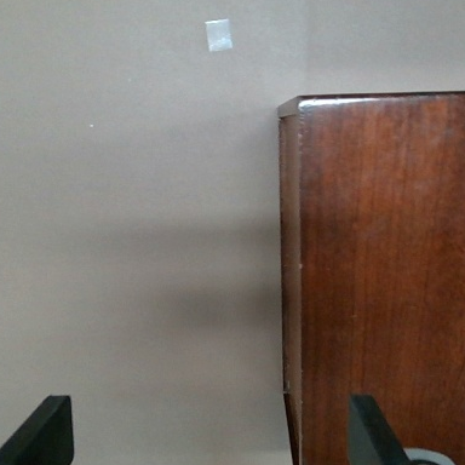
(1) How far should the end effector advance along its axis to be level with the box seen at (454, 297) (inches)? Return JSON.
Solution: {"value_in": 6.4}
